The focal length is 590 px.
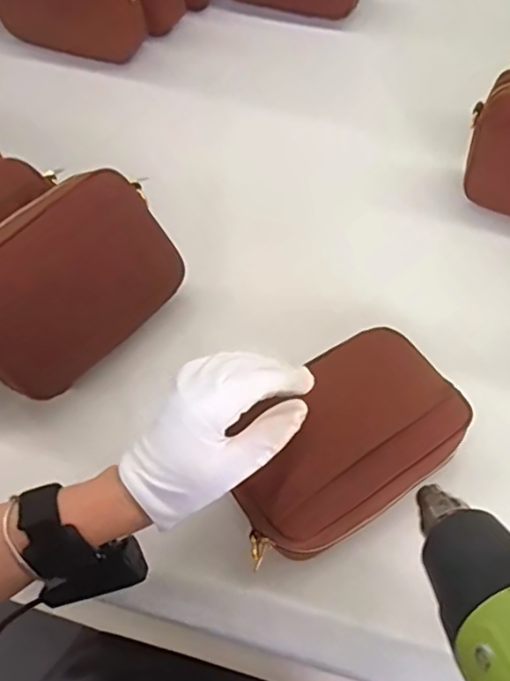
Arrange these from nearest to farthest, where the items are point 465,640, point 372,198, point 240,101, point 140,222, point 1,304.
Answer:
point 465,640
point 1,304
point 140,222
point 372,198
point 240,101

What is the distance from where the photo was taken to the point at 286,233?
2.188ft

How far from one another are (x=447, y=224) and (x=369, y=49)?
300mm

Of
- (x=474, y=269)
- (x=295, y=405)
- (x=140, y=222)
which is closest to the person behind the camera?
(x=295, y=405)

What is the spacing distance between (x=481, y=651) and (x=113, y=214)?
0.44 m

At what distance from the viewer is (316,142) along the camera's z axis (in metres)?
0.73

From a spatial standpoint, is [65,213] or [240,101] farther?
[240,101]

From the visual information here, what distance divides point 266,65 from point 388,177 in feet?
0.77

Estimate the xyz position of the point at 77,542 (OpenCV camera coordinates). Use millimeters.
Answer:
(-115, 134, 386)

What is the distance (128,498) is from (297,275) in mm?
332

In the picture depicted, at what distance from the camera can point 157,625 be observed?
540 millimetres

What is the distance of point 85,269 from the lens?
530 millimetres

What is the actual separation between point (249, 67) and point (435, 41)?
0.833 feet

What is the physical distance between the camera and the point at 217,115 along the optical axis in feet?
2.48

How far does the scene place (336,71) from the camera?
79.4 centimetres

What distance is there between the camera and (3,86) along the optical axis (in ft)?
2.68

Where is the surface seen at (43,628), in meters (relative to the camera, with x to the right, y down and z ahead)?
(-0.218, 0.300, 0.597)

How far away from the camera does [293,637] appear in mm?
427

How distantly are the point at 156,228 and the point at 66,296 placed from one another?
4.01 inches

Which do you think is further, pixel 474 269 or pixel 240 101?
pixel 240 101

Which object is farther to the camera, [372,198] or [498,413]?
[372,198]

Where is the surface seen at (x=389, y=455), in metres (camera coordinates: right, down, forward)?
(0.102, 0.088, 0.428)

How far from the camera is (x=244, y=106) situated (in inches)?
29.99
